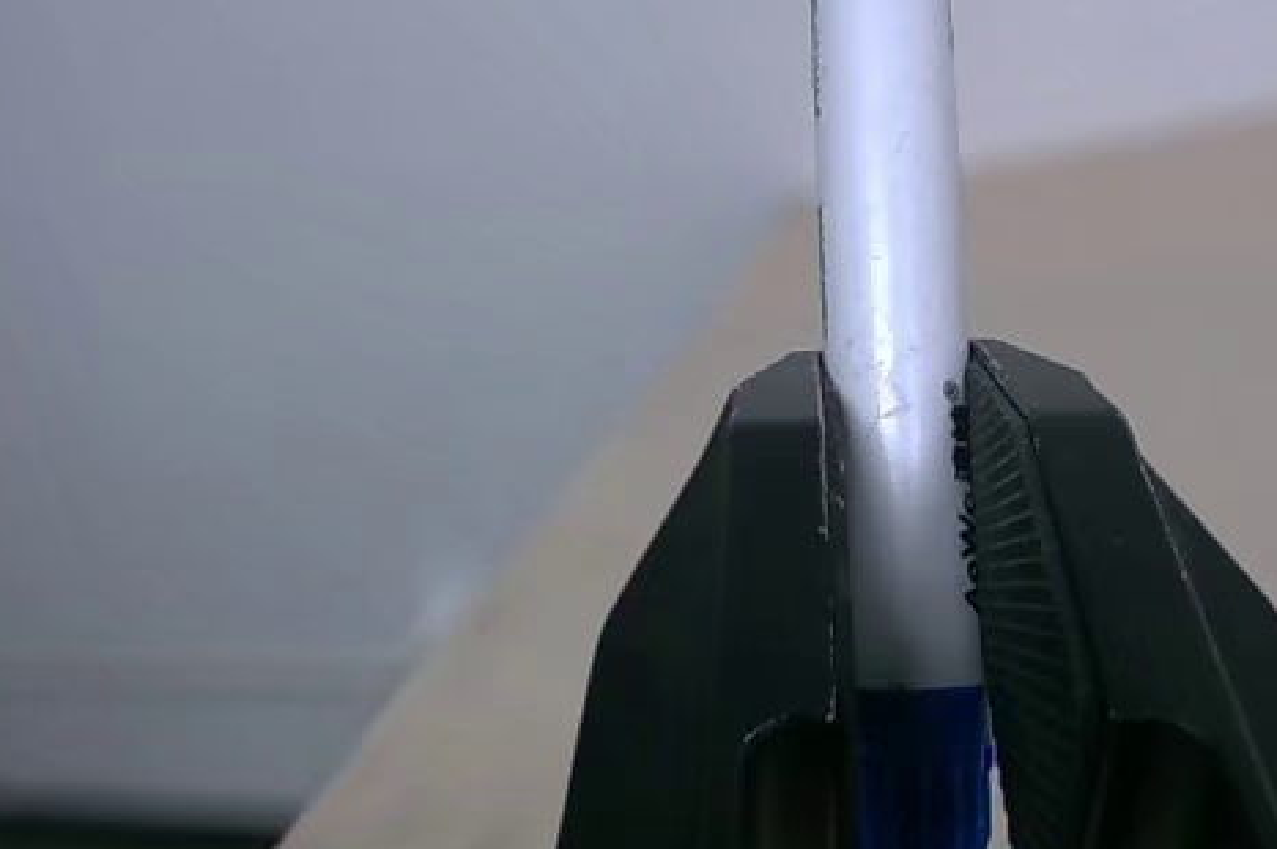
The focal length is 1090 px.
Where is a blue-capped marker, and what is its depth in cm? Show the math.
Pixel: (883, 23)
Endpoints: (826, 329), (963, 322)
Size in pixels = √((963 - 826)² + (329 - 322)²) = 137 px
Physical size ≈ 1.2 cm
Depth = focal length · physical size / size in pixels = 1090 · 1.2 / 137 = 9.5 cm
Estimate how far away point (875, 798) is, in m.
0.082
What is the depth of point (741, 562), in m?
0.068
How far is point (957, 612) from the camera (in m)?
0.086
